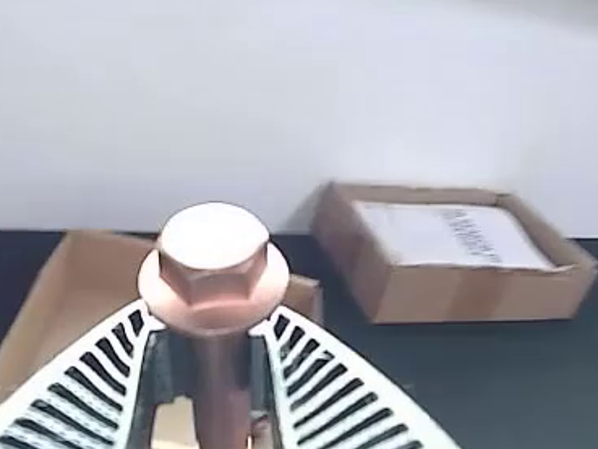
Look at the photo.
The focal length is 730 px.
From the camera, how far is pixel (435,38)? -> 0.669 m
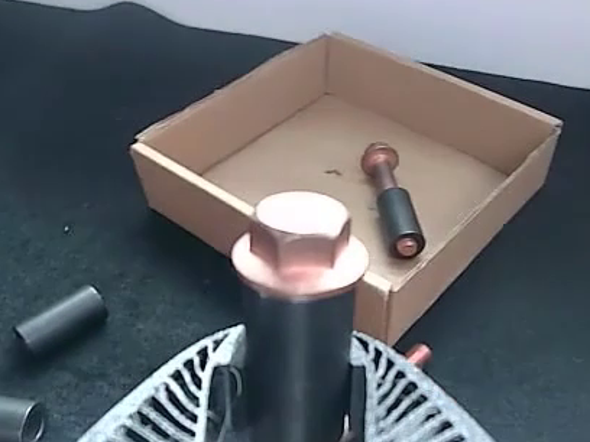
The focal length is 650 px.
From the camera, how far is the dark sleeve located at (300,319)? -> 0.109 m
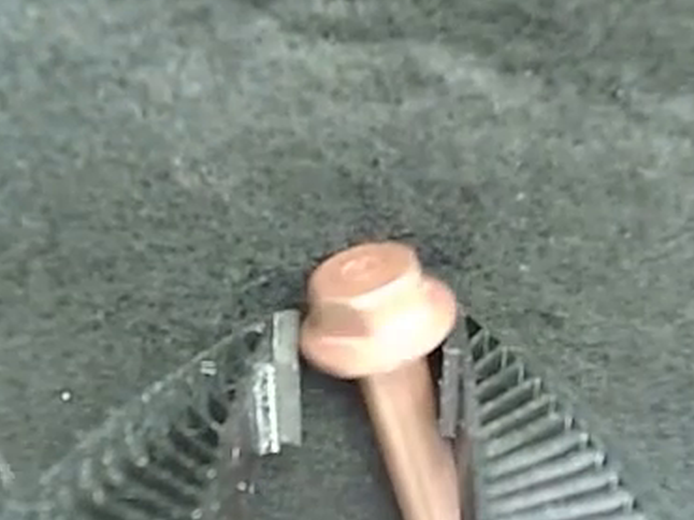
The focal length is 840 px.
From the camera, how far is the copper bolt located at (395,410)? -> 0.119 m
